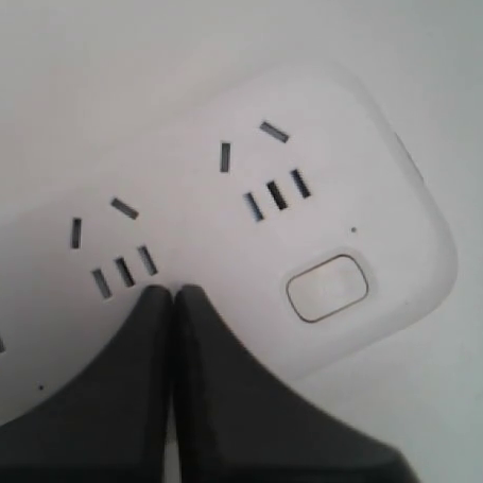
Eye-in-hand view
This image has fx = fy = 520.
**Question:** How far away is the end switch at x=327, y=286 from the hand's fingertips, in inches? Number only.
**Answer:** 1.6

